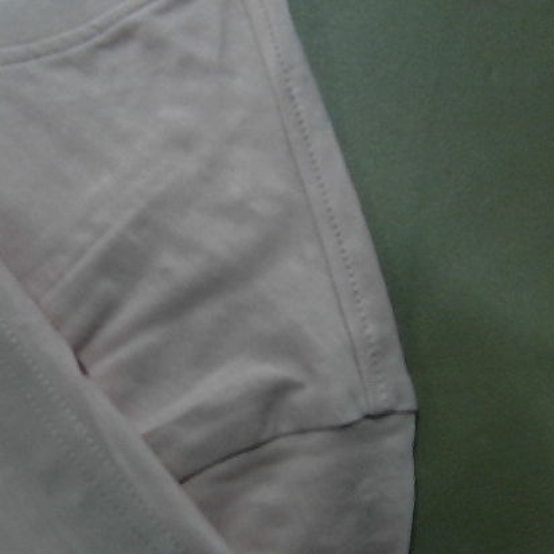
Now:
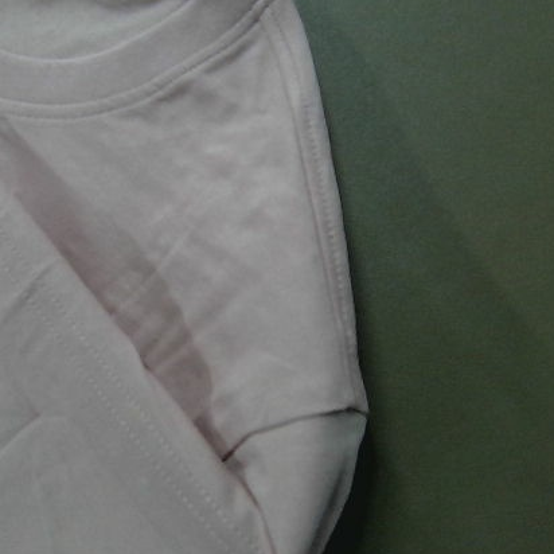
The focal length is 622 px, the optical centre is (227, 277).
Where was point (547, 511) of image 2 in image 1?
out of view
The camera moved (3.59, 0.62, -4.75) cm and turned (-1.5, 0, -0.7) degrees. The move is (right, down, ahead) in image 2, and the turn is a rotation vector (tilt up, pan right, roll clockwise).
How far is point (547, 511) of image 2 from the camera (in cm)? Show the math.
In image 1: out of view, so can't triangulate
Depth ≈ 18.2 cm
